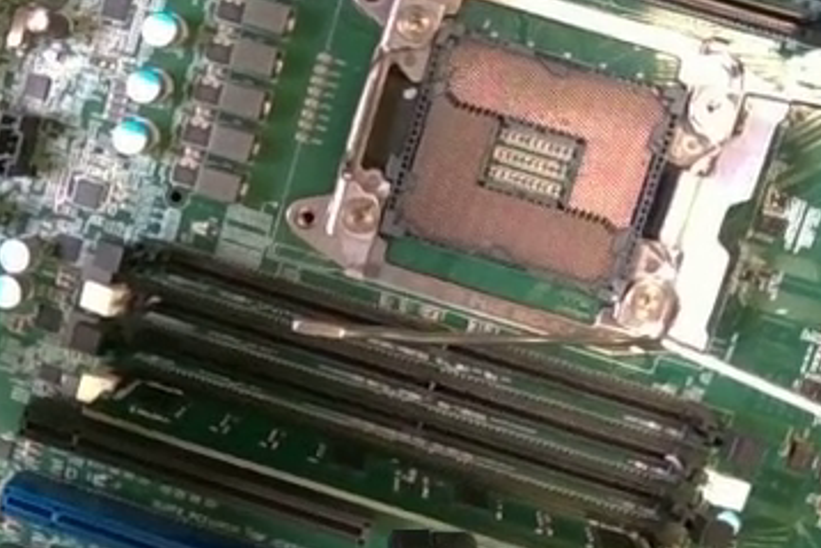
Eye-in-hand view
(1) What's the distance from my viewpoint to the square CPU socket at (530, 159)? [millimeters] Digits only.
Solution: 215
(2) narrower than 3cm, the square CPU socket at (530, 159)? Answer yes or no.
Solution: No
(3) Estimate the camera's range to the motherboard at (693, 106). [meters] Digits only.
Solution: 0.206
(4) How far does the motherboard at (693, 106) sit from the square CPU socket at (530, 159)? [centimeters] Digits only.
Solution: 3.9
